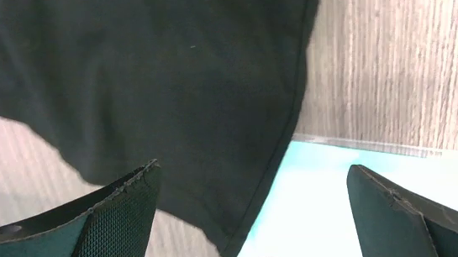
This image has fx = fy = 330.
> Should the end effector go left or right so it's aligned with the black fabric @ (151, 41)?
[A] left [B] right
[A]
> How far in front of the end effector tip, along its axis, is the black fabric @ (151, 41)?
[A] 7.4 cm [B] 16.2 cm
[A]
